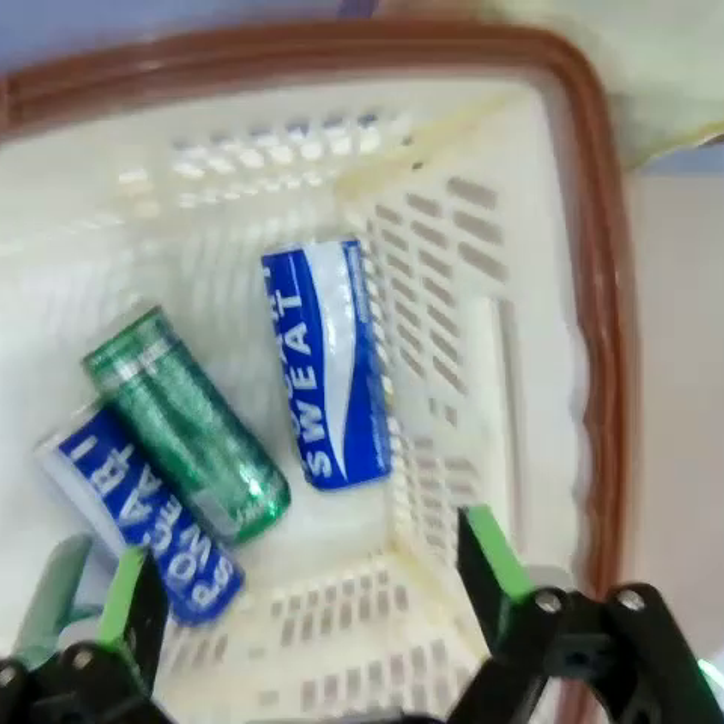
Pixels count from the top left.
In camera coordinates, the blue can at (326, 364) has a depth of 11 in.
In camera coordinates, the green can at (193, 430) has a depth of 11 in.
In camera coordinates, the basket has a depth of 5 in.
